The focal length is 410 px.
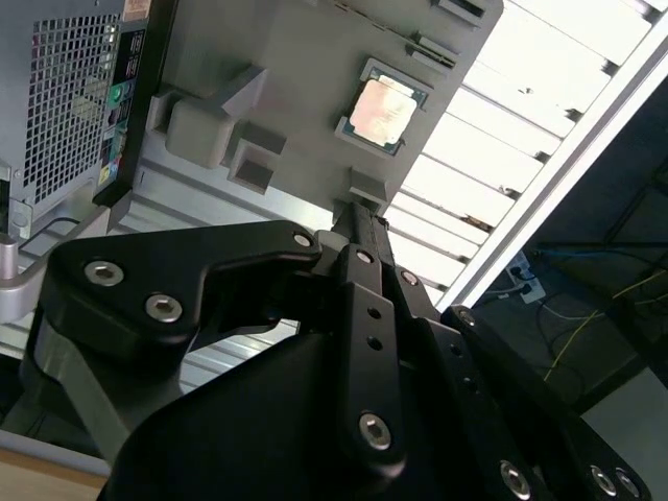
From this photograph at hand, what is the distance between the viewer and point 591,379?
1.646 metres

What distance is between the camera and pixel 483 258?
0.412 meters

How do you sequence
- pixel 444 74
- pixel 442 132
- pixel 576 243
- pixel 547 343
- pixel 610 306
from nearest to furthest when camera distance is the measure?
pixel 444 74
pixel 442 132
pixel 576 243
pixel 610 306
pixel 547 343

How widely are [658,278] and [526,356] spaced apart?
20.38 inches

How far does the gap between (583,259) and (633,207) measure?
20.5 centimetres

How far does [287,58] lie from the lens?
317 millimetres

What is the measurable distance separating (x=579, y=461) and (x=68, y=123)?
0.297m

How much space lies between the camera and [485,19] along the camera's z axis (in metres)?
0.277

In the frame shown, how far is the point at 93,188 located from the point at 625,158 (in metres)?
1.324

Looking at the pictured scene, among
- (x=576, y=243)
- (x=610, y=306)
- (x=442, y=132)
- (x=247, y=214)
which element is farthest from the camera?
(x=610, y=306)

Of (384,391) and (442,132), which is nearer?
(384,391)

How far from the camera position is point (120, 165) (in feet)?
1.165

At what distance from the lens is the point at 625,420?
1.590m

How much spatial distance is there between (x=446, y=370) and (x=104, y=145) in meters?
0.320

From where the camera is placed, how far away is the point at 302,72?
32.2 centimetres

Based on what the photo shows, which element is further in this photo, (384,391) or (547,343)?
(547,343)

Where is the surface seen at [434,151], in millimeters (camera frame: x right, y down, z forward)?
(88, -84, 357)

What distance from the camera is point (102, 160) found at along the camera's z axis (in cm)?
32.0

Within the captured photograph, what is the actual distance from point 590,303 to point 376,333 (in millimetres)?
1580

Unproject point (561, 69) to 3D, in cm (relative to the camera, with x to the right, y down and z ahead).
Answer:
(17.9, -14.0, 32.0)

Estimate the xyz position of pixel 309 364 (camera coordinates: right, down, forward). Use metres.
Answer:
(-0.004, 0.023, 0.080)

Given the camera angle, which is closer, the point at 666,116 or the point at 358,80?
the point at 358,80

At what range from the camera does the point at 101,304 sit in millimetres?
66
